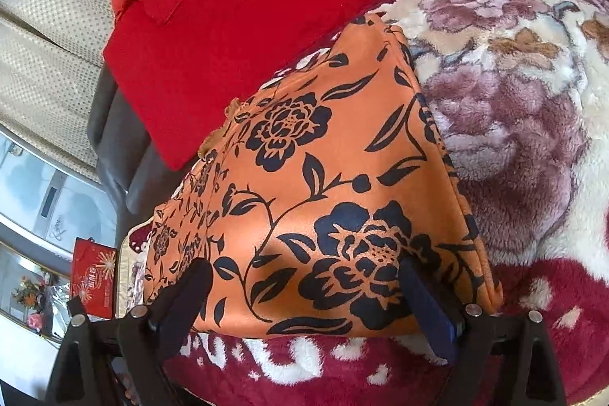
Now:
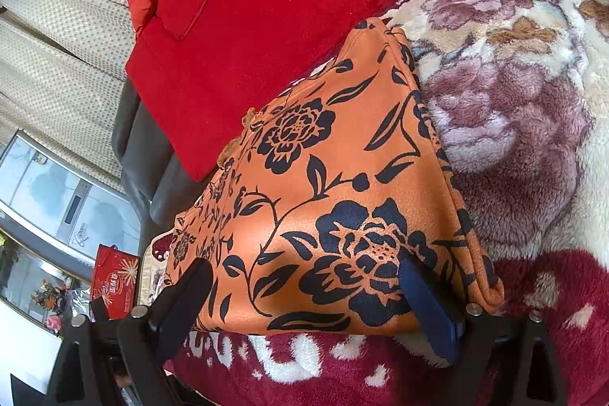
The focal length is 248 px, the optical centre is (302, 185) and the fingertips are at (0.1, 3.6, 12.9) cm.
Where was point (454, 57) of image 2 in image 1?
[454, 61]
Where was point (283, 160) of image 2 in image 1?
[275, 156]
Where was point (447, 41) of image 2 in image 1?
[446, 44]
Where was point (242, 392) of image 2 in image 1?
[239, 392]
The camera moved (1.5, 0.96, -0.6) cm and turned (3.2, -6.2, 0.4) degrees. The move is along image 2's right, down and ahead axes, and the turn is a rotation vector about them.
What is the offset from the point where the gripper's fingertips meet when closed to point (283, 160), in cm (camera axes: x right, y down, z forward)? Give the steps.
Match in image 1: (275, 156)
Lens distortion: small
With the camera's turn undone = (275, 156) rotated by (-3.2, 6.2, -0.4) degrees = (302, 170)
Parallax in x = 302 - 283 = 19 px
Pixels from centre = 302 - 302 = 0 px
Depth = (focal length * move right - pixels from centre * move ahead) / parallax = (248 * 1.5 - 0 * (-0.6)) / 19 = (372 - 0) / 19 = 372 / 19 = 19.6 cm
Right of the camera = (x - centre x) * depth / focal length = (283 - 302) * 19.6 / 248 = -1.5 cm
Down from the camera = (y - centre y) * depth / focal length = (160 - 185) * 19.6 / 248 = -2.0 cm
From the fingertips = (right, down, depth) - fingertips = (-1.5, -2.0, 19.6) - (0.1, 3.6, 12.9) = (-1.6, -5.6, 6.7) cm
Would closing now pinch that exact spot? no
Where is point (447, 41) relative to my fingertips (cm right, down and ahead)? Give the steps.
Match in image 1: (446, 44)
Lens distortion: large, but it mostly cancels out here
With the camera's turn undone = (446, 44) rotated by (-3.2, 6.2, -0.4) degrees = (478, 51)
Parallax in x = 478 - 447 = 31 px
Pixels from centre = 478 - 302 = 176 px
Depth = (focal length * move right - pixels from centre * move ahead) / parallax = (248 * 1.5 - 176 * (-0.6)) / 31 = (372 - (-105.6)) / 31 = 477.6 / 31 = 15.4 cm
Right of the camera ~ 12.0 cm
Down from the camera ~ -11.9 cm
From the fingertips = (right, down, depth) - fingertips = (12.0, -11.9, 15.4) - (0.1, 3.6, 12.9) = (11.9, -15.5, 2.5) cm
Would closing now pinch that exact spot? no
